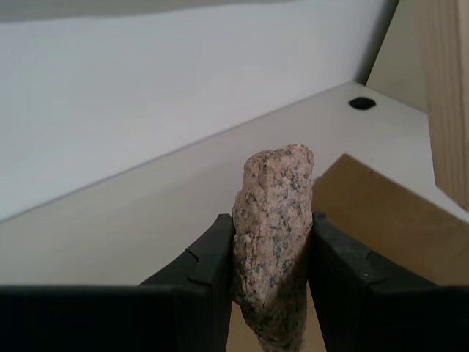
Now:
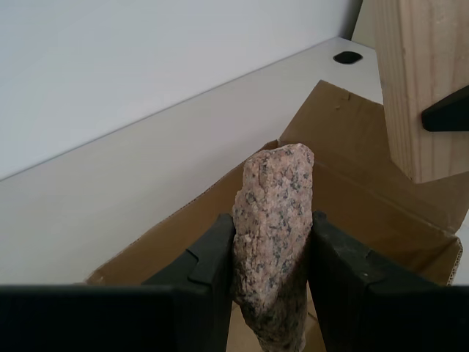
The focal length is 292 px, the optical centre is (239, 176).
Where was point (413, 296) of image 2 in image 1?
on the gripper
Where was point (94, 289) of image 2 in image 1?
on the gripper
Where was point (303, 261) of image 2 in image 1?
on the gripper
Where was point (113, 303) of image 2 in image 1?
on the gripper
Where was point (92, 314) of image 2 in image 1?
on the gripper
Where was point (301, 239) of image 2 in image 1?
on the gripper
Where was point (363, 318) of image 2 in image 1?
on the gripper
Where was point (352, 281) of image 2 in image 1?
on the gripper
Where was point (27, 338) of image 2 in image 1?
on the gripper
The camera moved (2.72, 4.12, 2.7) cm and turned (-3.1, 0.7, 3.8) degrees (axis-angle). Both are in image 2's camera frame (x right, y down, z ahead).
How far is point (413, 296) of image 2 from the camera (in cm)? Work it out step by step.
Match in image 1: it moves with the camera, so can't triangulate
Estimated depth: about 4.5 cm
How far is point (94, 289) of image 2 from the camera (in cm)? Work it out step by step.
Match in image 1: it moves with the camera, so can't triangulate
Estimated depth: about 3.6 cm
